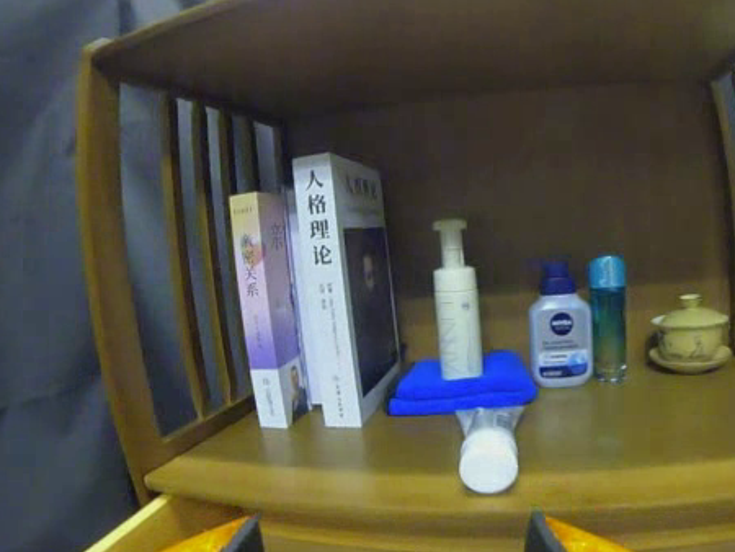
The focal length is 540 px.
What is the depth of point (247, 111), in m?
0.542
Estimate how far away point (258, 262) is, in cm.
44.7
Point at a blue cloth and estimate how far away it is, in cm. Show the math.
Position in the image: (500, 389)
Endpoints: (395, 389), (530, 375)
Span in pixels = sqrt((530 - 395)**2 + (389 - 375)**2) = 136 px
Real span ~ 12.5 cm
Distance = focal length * real span / span in pixels = 540 * 12.5 / 136 = 49.6 cm
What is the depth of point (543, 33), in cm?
39.4
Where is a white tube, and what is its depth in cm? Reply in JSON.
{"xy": [487, 458], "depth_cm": 31.1}
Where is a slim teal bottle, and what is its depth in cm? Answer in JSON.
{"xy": [610, 278], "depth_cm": 48.6}
